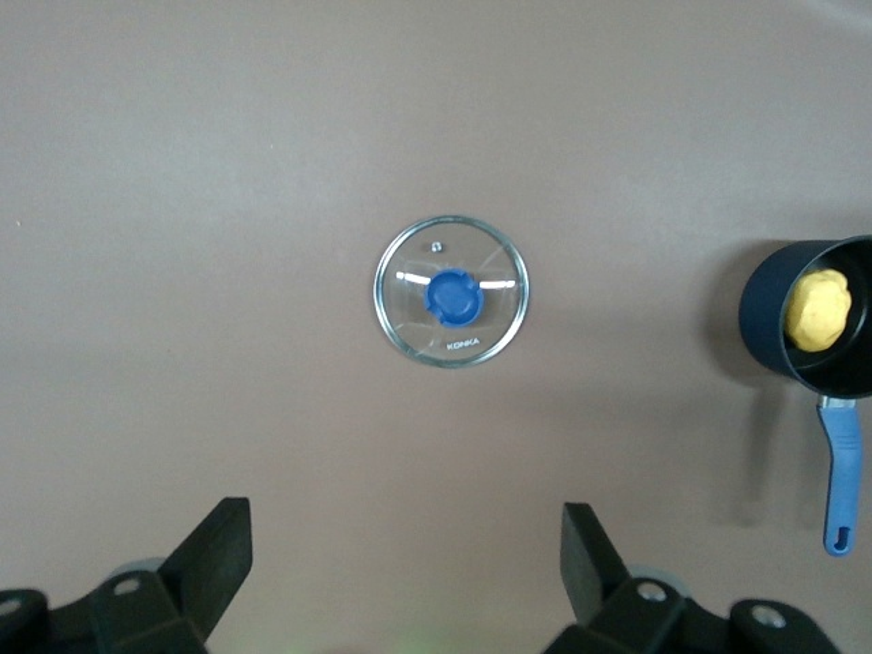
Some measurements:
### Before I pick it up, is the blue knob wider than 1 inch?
Yes.

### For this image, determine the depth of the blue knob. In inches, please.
~22.0 inches.

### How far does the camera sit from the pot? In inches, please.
~22.1 inches.

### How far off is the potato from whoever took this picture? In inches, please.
~21.9 inches.

